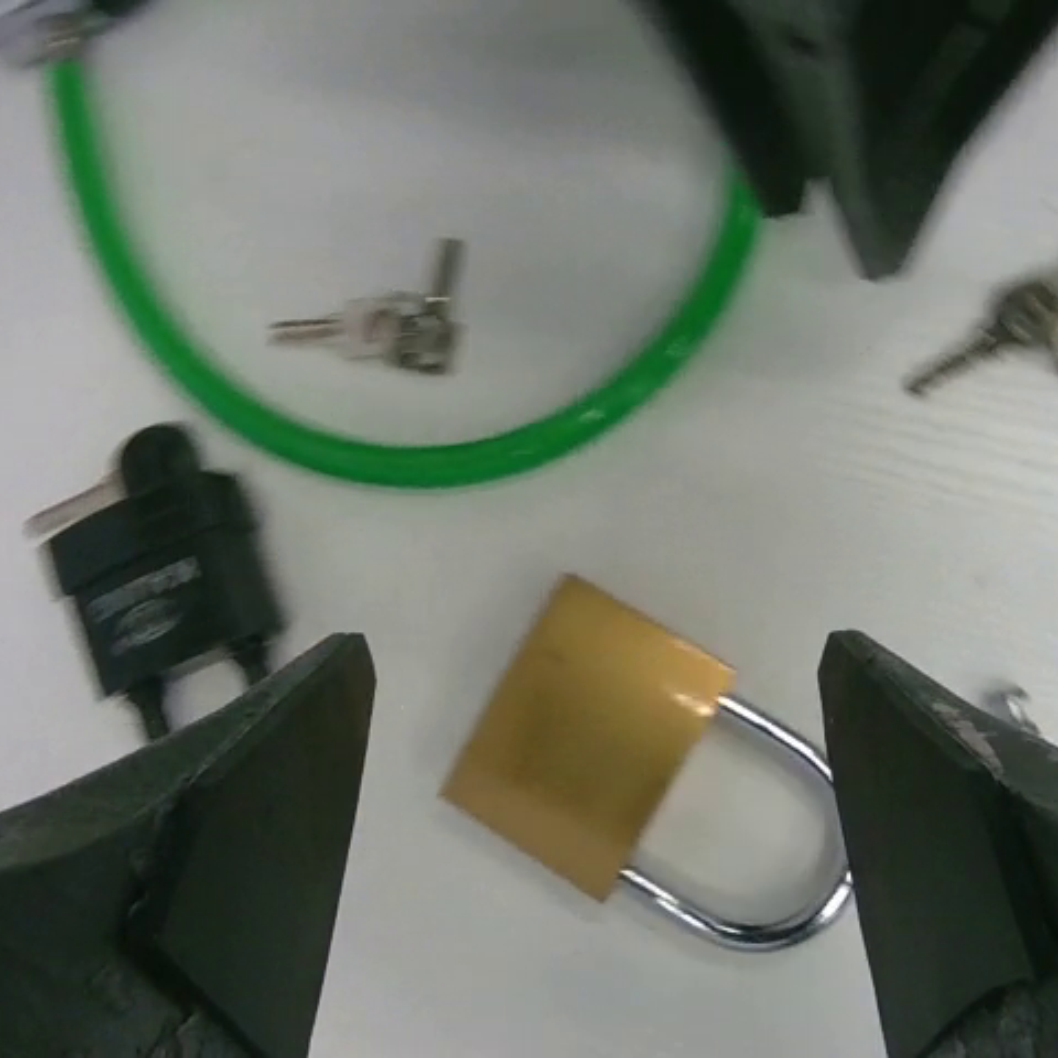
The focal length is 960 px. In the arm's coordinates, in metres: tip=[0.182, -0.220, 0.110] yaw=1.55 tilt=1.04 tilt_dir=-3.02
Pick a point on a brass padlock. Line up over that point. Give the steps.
Brass padlock: pixel (611, 695)
Spot straight below the gripper: (684, 657)
Error right in the image ≈ -0.018 m
Error up in the image ≈ -0.008 m
Image right, in the arm's axes = (cos(yaw), sin(yaw)) = (cos(1.55), sin(1.55)) = (0.021, 1.000)
Image up, in the arm's axes = (-sin(yaw), cos(yaw)) = (-1.000, 0.021)
Move = error right · image right + error up · image up = -0.018 · (0.021, 1.000) + (-0.008) · (-1.000, 0.021) = (0.008, -0.018) m
Target = tip + move = (0.182, -0.220) + (0.008, -0.018) = (0.190, -0.238) m
Distance to move = √(0.008² + (-0.018)²) = 0.01970 m
Already lined up (within 0.02 m)? 0.01970 < 0.02, so yes
